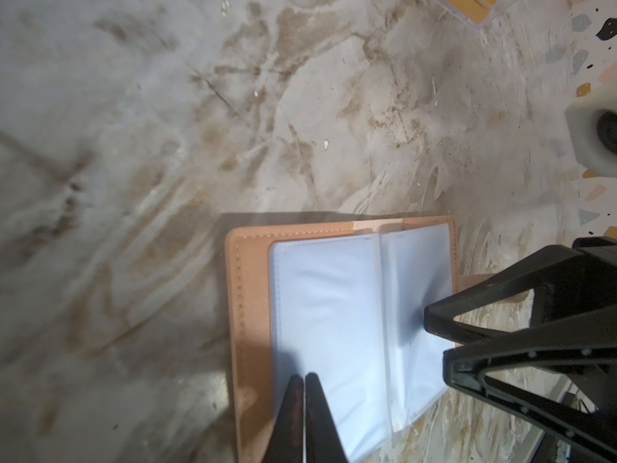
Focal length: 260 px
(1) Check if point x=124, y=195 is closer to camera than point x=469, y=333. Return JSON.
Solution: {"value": true}
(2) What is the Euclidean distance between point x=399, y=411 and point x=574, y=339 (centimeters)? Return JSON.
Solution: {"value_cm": 8.2}
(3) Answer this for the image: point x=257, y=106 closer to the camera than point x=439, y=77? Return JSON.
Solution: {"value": true}
